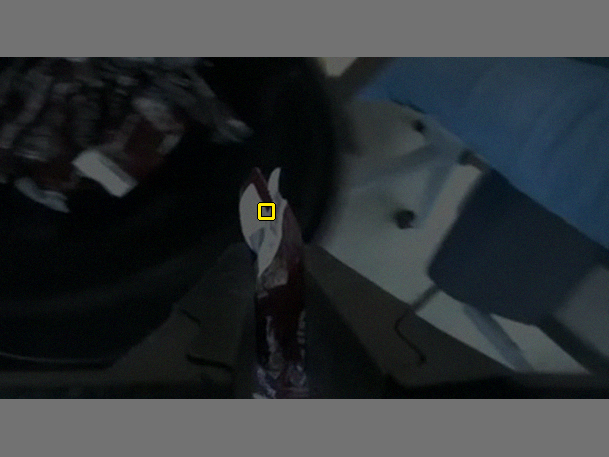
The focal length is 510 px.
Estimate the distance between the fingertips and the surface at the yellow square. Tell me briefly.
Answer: It's 1.2 centimetres.
